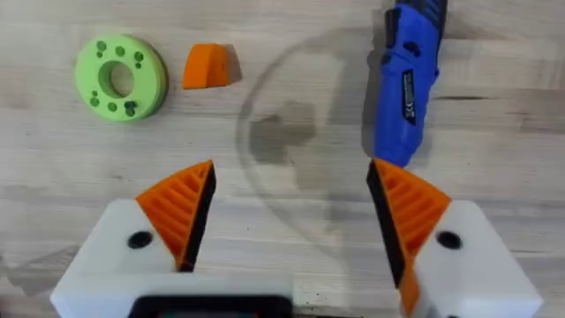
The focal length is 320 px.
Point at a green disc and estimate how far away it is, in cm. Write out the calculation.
Position in the image: (110, 49)
Opposite edges: (75, 78), (166, 78)
Size in the image = 166 − 75 = 91 px
Actual size ≈ 9.2 cm
Depth = focal length × actual size / size in the image = 320 × 9.2 / 91 = 32.4 cm
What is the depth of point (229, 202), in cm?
37.8
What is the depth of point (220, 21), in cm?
33.1
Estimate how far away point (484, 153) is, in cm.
35.0
